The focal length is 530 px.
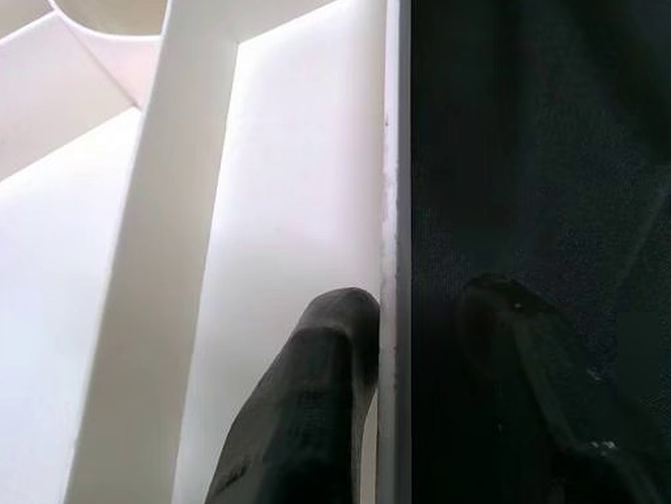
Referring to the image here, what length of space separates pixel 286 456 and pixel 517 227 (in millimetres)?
68

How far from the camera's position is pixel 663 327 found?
0.301 ft

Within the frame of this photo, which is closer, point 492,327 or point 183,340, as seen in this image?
point 492,327

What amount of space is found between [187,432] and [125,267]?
3.8cm

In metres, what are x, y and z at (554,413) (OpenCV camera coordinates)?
(0.025, 0.018, 0.058)

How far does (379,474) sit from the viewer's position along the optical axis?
2.70 inches

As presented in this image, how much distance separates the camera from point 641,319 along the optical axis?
9.3 centimetres

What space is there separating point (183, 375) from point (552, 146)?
95 mm

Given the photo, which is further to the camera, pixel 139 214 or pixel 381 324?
pixel 139 214

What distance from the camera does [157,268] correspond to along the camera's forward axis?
119 mm

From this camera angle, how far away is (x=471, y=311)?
3.93 inches

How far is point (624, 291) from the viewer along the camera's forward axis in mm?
96

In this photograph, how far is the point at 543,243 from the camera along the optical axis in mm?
102

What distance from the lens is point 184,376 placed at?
0.121 m

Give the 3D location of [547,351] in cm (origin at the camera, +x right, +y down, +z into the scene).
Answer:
(2.7, 1.3, 6.6)

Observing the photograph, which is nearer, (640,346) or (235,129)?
(640,346)

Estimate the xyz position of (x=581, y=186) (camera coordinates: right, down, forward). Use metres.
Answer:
(0.051, -0.014, 0.108)

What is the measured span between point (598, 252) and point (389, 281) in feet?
0.158

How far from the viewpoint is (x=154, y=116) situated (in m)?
0.129

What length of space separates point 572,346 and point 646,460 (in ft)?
0.061
